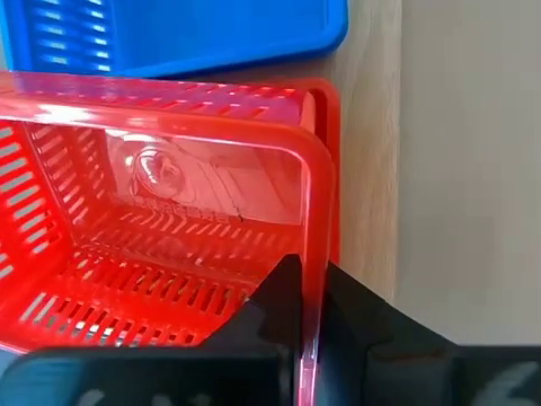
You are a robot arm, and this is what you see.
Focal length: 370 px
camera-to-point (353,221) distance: 0.247 meters
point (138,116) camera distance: 0.077 meters
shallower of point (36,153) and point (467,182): point (36,153)
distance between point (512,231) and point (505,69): 0.094 meters
